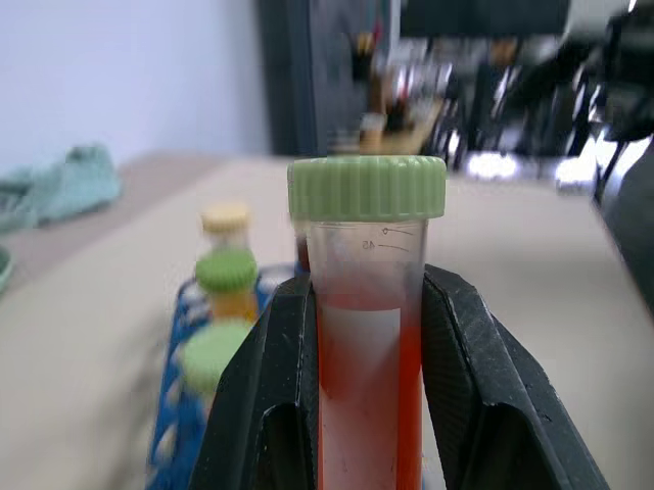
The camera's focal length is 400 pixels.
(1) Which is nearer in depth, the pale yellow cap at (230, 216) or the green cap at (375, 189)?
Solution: the green cap
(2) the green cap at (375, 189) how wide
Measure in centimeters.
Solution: ~1.2 cm
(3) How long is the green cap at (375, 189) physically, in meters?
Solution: ~0.031 m
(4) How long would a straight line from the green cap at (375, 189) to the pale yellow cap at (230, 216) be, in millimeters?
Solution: ~213 mm
